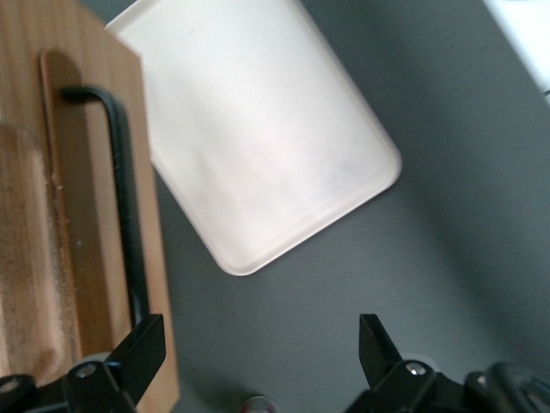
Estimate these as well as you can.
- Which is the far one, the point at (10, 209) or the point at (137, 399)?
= point at (10, 209)
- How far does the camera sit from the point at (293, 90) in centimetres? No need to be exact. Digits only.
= 45
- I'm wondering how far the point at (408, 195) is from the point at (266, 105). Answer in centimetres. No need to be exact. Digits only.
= 23
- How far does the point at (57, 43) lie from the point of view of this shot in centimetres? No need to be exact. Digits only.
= 18
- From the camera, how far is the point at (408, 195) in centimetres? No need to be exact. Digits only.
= 44
